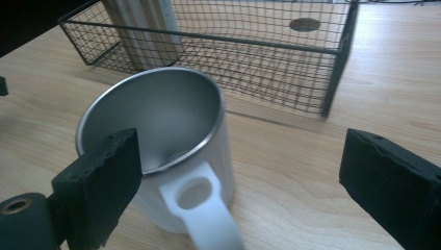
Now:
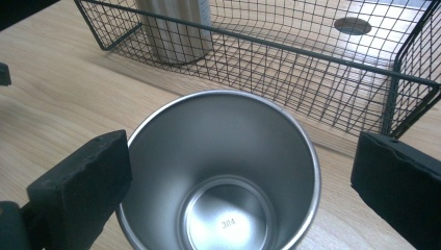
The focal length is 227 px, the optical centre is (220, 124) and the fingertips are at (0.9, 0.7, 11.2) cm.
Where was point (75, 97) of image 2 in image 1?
[63, 106]
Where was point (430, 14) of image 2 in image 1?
[356, 7]
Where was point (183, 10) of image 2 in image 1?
[151, 22]
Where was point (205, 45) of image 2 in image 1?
[176, 49]
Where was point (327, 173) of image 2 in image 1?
[276, 142]
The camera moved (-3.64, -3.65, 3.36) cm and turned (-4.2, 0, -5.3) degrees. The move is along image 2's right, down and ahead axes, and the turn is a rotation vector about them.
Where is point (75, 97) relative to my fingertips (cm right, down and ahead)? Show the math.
Match in image 1: (63, 106)
Lens distortion: small
Corrected for the turn = (63, 106) rotated by (4.2, 0, 5.3) degrees = (64, 74)
Parallax in y = 74 - 97 = -23 px
Pixels from centre = 74 - 124 = -50 px
Depth = (focal length * move down - pixels from centre * move ahead) / parallax = (227 * (-3.65) - (-50) * 3.36) / (-23) = (-828.55 - (-168)) / (-23) = -660.55 / (-23) = 28.7 cm
Right of the camera: about -18.5 cm
Down from the camera: about -3.5 cm
Offset = (right, down, depth) - fingertips = (-18.5, -3.5, 28.7) - (0.9, 0.7, 11.2) = (-19.4, -4.2, 17.5) cm
If I closed now, would that point be between the fingertips? no
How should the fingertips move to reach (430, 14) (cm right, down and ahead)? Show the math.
Match in image 1: (356, 7)
Lens distortion: small
Corrected for the turn = (356, 7) rotated by (4.2, 0, 5.3) degrees = (373, -1)
Parallax in x = 373 - 430 = -57 px
Pixels from centre = 373 - 220 = 153 px
Depth = (focal length * move right - pixels from centre * move ahead) / parallax = (227 * (-3.64) - 153 * 3.36) / (-57) = (-826.28 - 514.08) / (-57) = -1340.36 / (-57) = 23.5 cm
Right of the camera: about 21.9 cm
Down from the camera: about -11.5 cm
Offset = (right, down, depth) - fingertips = (21.9, -11.5, 23.5) - (0.9, 0.7, 11.2) = (21.0, -12.2, 12.3) cm
If I closed now, would that point be between the fingertips? no
